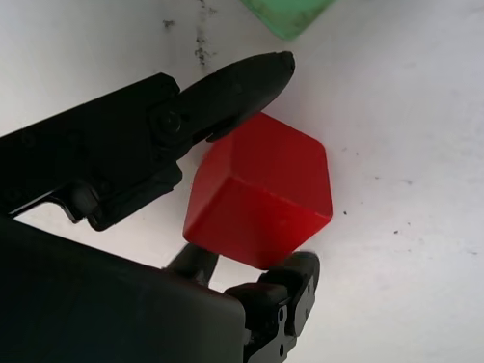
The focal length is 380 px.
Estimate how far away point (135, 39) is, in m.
0.151
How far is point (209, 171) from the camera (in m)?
0.163
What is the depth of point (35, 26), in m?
0.152
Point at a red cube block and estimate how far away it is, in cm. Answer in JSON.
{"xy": [260, 200], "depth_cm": 14.1}
